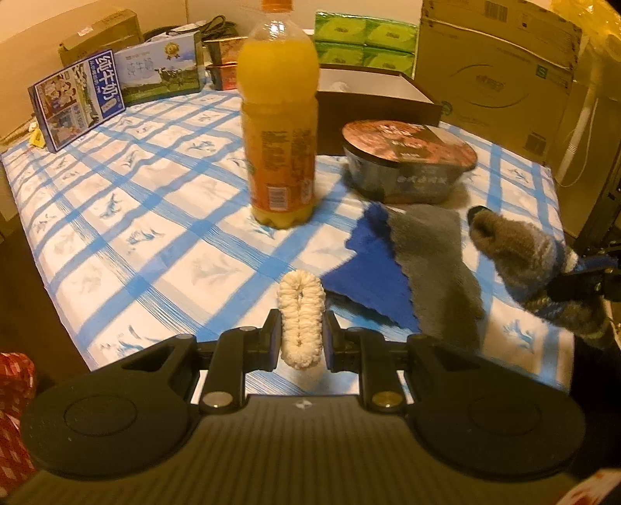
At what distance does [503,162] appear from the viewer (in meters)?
0.54

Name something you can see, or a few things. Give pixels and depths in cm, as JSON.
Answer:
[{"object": "blue-checked tablecloth", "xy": [155, 218], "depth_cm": 37.8}, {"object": "orange juice bottle", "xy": [280, 128], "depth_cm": 28.2}, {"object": "large cardboard box", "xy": [497, 74], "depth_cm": 48.1}, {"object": "cream fluffy scrunchie", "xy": [301, 311], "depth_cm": 15.3}, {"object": "lidded food bowl", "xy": [408, 163], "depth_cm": 34.1}]

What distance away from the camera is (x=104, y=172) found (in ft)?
1.55

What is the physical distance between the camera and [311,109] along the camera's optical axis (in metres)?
0.29

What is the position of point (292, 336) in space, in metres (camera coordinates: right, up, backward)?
(-0.006, -0.047, -0.145)

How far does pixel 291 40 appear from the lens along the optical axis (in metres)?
0.24

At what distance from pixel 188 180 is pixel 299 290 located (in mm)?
361

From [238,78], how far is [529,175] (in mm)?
642

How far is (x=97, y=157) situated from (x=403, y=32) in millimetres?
804

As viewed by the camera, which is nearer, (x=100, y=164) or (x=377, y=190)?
(x=377, y=190)

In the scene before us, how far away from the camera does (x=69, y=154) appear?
0.55m

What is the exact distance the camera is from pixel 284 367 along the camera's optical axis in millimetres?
247

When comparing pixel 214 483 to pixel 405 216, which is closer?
pixel 214 483

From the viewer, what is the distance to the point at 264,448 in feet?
0.15

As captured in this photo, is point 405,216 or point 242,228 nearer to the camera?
point 405,216

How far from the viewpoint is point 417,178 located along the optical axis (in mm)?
369

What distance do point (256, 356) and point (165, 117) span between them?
0.76 meters

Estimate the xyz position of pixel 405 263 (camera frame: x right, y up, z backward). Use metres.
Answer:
(0.102, -0.018, -0.281)
